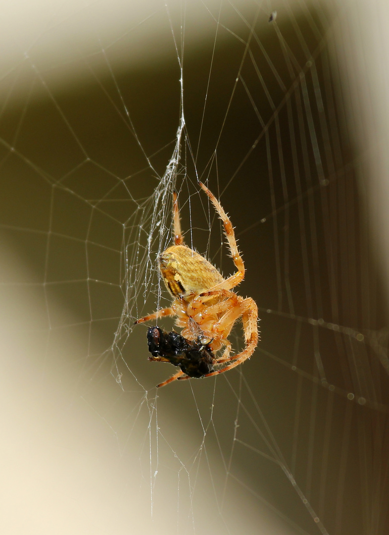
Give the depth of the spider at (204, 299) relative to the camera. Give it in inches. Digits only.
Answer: 2
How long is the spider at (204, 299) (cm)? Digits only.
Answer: 2
